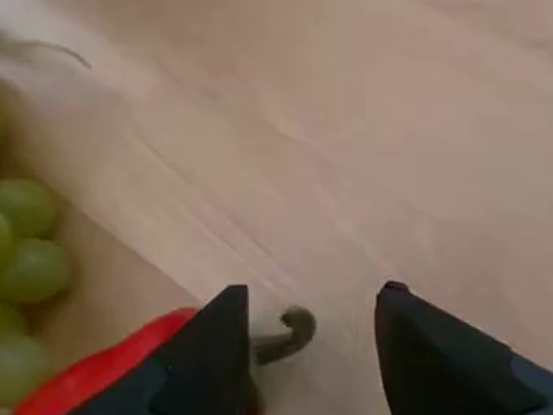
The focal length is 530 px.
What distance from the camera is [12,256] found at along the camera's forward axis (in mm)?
127

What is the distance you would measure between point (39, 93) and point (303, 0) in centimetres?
8.1

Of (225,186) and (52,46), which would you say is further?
(52,46)

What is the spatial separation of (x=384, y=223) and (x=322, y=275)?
0.059 feet

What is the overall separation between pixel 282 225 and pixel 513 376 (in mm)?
68

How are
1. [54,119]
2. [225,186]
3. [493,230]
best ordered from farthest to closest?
1. [54,119]
2. [225,186]
3. [493,230]

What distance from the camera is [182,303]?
0.424 ft

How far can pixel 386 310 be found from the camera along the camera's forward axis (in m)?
0.101

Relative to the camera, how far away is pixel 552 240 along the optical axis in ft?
0.350

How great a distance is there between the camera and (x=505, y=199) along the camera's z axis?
4.38 inches

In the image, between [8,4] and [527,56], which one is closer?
[527,56]

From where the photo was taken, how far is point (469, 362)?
69 millimetres

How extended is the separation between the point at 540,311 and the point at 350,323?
0.038m

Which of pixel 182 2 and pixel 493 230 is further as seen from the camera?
pixel 182 2

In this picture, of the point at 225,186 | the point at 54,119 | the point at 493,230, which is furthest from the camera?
the point at 54,119

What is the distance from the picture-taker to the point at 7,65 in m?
0.161

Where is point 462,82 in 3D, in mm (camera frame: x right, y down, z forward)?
(42, -28, 119)

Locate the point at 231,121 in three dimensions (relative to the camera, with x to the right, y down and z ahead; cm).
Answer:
(-1.1, -2.2, 13.4)

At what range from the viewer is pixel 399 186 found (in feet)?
0.389

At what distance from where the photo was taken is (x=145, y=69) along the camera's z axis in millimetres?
144

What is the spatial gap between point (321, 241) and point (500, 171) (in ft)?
0.136

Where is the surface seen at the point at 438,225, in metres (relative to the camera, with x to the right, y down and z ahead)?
(0.035, 0.004, 0.114)

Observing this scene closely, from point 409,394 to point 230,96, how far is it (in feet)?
0.273
